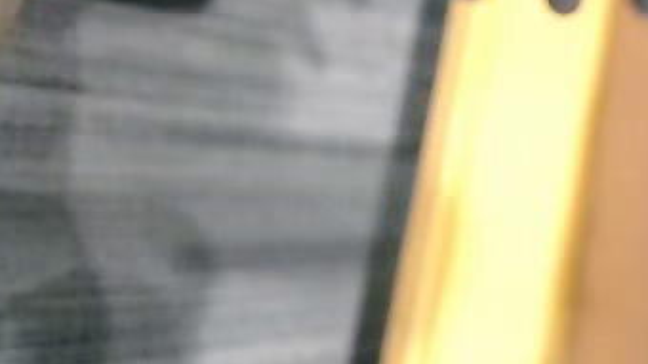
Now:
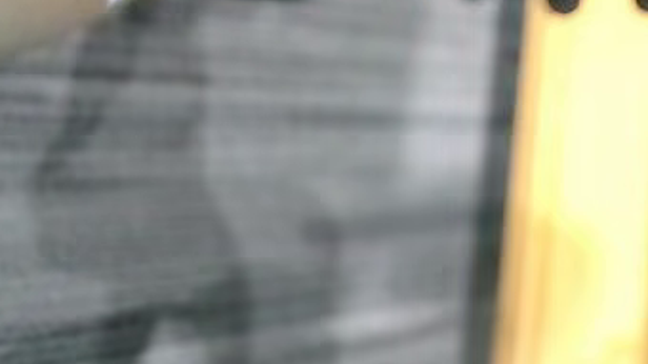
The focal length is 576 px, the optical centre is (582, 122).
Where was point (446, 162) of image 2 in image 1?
[344, 192]
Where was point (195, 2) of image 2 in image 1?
[73, 6]
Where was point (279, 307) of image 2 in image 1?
[138, 339]
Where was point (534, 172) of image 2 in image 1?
[431, 210]
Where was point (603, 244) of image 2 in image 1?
[497, 287]
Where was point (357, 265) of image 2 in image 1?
[232, 296]
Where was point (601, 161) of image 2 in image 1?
[501, 202]
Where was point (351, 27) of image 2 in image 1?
[252, 44]
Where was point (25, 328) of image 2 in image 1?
out of view
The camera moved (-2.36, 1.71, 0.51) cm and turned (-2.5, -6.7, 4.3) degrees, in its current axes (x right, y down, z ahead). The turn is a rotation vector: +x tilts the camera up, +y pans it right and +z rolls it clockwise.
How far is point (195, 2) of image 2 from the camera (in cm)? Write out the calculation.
Same point in image 1: (73, 6)
Lens distortion: small
Corrected for the turn = (73, 6) rotated by (2.5, 6.7, -4.3) degrees = (172, 24)
Parallax in x = 172 - 195 = -23 px
Pixels from centre = 172 - 582 = -410 px
Depth = (focal length * move right - pixels from centre * move ahead) / parallax = (576 * (-2.36) - (-410) * 0.51) / (-23) = (-1359.36 - (-209.1)) / (-23) = -1150.26 / (-23) = 50.0 cm
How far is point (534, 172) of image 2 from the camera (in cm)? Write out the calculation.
Same point in image 1: (431, 210)
Lens distortion: small
Corrected for the turn = (431, 210) rotated by (2.5, 6.7, -4.3) degrees = (508, 191)
Parallax in x = 508 - 534 = -26 px
Pixels from centre = 508 - 582 = -74 px
Depth = (focal length * move right - pixels from centre * move ahead) / parallax = (576 * (-2.36) - (-74) * 0.51) / (-26) = (-1359.36 - (-37.74)) / (-26) = -1321.62 / (-26) = 50.8 cm
